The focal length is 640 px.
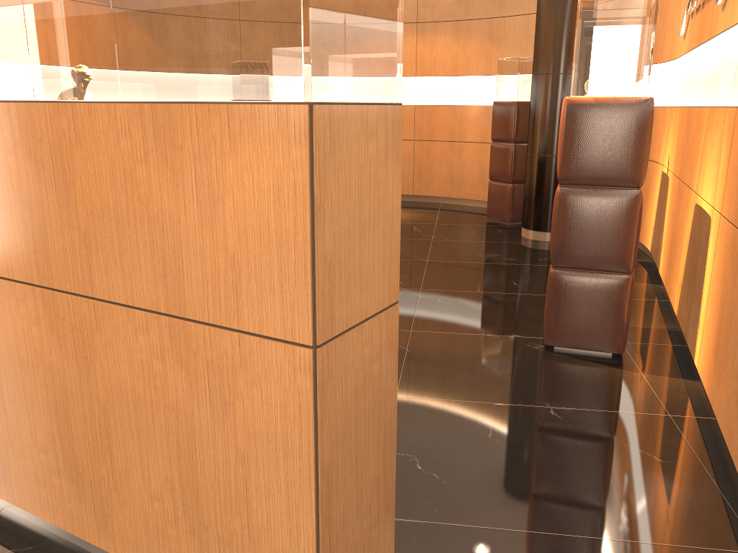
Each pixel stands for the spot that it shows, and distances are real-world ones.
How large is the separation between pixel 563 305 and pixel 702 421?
1.00m

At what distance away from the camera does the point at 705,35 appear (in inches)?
163

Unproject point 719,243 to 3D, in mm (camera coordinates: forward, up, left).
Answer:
(3123, 160, -1713)

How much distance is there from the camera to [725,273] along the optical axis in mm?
2942

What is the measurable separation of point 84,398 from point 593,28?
10.0 feet

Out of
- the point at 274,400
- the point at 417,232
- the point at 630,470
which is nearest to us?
the point at 274,400

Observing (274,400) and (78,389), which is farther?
(78,389)

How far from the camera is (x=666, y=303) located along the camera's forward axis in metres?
4.86

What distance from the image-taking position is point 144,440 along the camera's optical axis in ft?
5.76

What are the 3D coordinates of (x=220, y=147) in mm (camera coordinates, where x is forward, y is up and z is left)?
(1392, 282, 322)

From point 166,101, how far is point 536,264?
5.02 metres

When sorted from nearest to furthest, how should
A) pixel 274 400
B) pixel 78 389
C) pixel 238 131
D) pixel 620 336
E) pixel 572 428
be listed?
1. pixel 238 131
2. pixel 274 400
3. pixel 78 389
4. pixel 572 428
5. pixel 620 336

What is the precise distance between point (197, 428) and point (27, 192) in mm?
813

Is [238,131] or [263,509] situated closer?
[238,131]

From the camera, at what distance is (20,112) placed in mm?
1704

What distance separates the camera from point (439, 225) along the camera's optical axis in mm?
7943

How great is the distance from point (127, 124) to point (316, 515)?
103cm

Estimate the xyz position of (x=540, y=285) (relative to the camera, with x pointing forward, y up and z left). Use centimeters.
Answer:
(533, -8, -143)

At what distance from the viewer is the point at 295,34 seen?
1.24 meters

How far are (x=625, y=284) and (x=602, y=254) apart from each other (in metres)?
0.22

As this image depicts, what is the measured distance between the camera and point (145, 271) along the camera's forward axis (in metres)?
1.60

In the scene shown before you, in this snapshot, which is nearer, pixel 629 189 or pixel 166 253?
pixel 166 253

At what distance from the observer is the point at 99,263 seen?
1682mm
